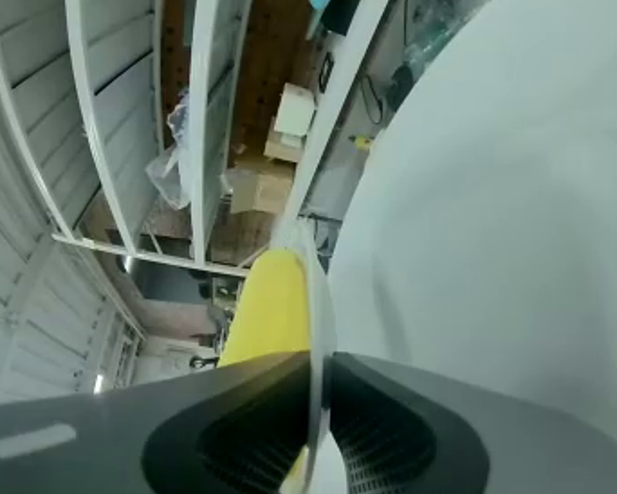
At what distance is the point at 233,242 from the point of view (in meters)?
2.39

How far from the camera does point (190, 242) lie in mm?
1676

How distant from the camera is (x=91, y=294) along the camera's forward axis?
3243 millimetres

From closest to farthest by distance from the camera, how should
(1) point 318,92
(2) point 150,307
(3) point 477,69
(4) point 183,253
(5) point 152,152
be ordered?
(3) point 477,69 → (1) point 318,92 → (5) point 152,152 → (4) point 183,253 → (2) point 150,307

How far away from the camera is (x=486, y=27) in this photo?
0.11 m

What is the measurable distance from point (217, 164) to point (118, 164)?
0.50m

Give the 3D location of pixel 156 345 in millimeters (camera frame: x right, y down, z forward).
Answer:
(-2622, 1719, 4319)

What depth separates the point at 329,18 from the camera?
61.2cm

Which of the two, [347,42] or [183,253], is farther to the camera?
[183,253]

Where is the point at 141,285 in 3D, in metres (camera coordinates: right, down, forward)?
(-1.479, 0.362, 2.238)

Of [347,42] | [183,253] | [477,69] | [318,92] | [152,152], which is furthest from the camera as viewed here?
[183,253]

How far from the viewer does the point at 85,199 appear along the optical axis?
1.45 metres

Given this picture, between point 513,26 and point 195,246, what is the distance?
1450 mm

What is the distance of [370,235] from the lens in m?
0.23

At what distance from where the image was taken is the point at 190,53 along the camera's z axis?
43.60 inches

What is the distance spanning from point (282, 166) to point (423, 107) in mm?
963

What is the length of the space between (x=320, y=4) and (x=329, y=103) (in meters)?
0.29

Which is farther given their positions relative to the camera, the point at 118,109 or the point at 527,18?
the point at 118,109

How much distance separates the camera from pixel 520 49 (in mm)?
95

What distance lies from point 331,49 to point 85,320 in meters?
4.26

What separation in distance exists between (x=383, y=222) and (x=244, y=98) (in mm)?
1414

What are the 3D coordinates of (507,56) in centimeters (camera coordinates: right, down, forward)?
(10.4, -9.8, 10.1)

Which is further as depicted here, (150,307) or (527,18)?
(150,307)
